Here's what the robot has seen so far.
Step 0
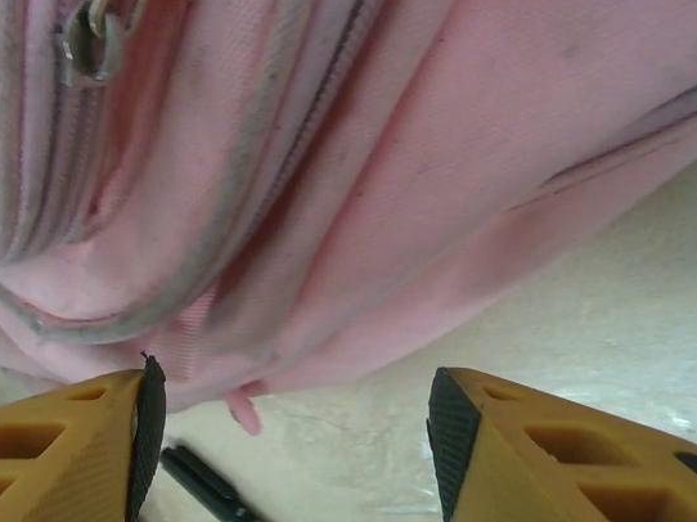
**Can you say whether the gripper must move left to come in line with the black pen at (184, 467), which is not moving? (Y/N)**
Y

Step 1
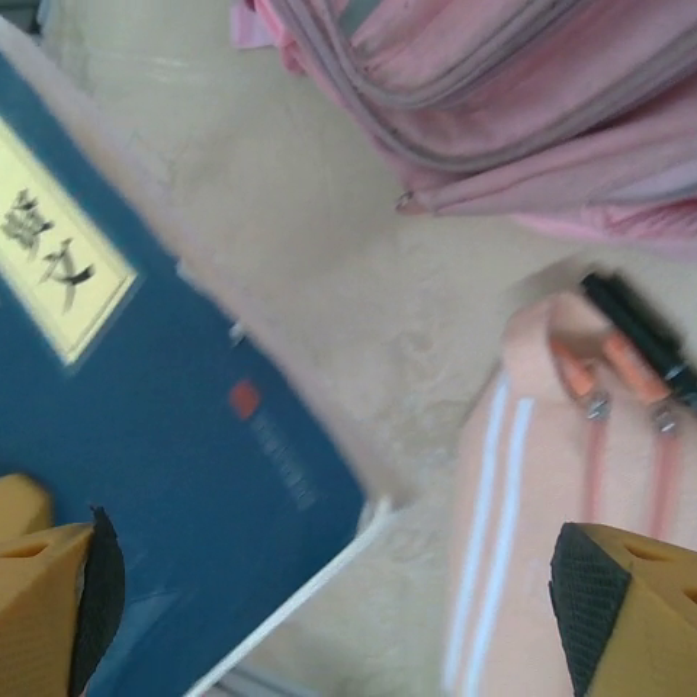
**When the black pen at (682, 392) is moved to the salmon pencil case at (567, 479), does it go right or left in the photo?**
Left

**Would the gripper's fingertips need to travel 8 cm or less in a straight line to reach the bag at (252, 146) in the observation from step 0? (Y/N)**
Y

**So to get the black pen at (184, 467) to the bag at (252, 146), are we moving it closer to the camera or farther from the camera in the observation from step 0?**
Closer

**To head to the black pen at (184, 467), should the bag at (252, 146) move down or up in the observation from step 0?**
Down

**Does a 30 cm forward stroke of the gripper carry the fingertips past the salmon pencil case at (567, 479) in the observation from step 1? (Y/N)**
Y

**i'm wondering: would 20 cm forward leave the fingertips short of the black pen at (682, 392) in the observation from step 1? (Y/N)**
N

